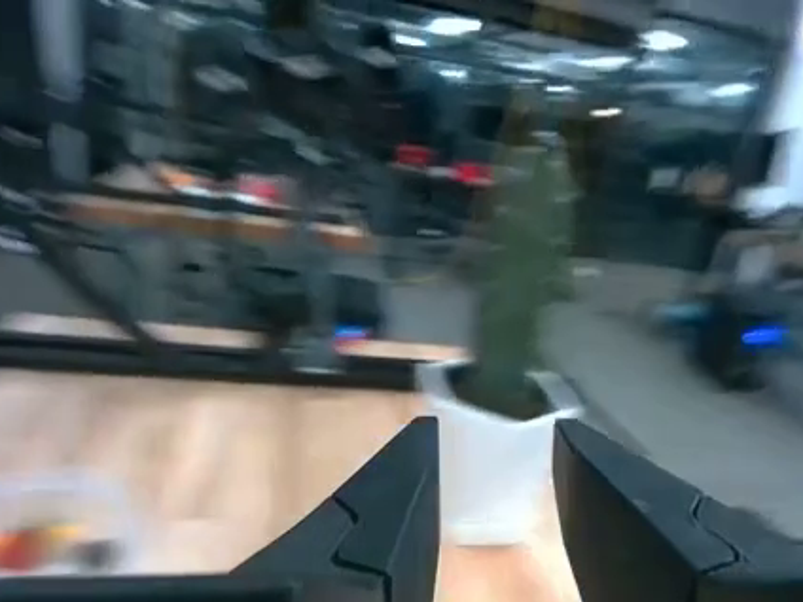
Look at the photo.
Measure how far the white pot at (497, 447) is from the gripper's fingertips. Report lengths in cm.
The straight-line distance between the gripper tips and the white pot at (497, 447) is 42.7 cm.
